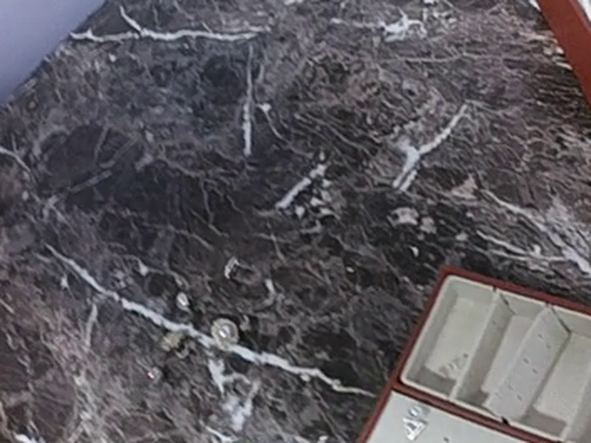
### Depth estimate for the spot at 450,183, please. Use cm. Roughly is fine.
It's about 31 cm away.

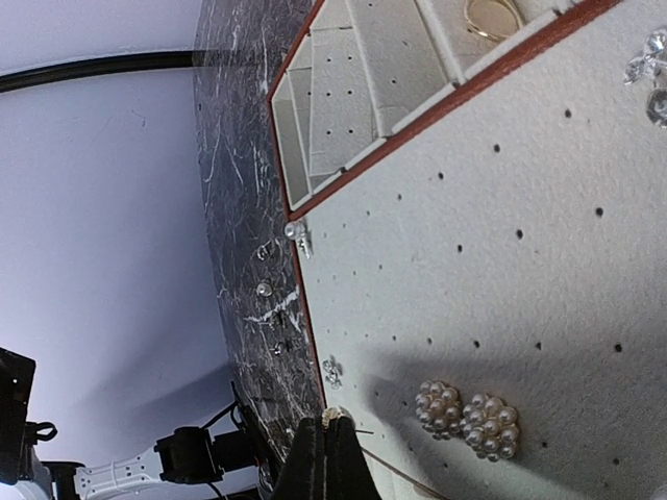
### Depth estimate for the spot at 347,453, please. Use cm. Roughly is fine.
It's about 7 cm away.

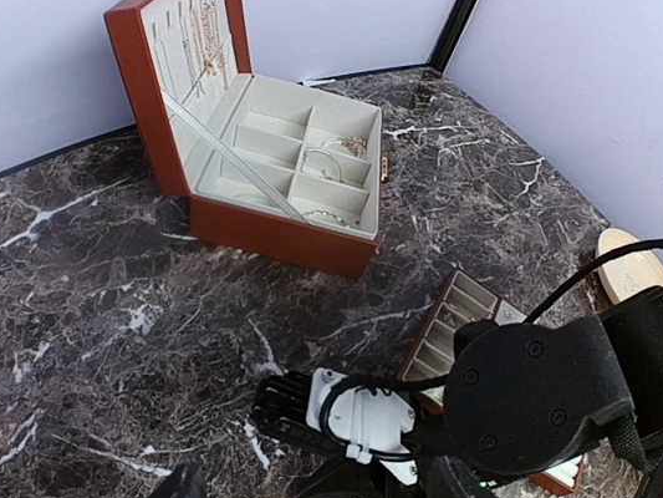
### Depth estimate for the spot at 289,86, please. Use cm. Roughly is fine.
It's about 50 cm away.

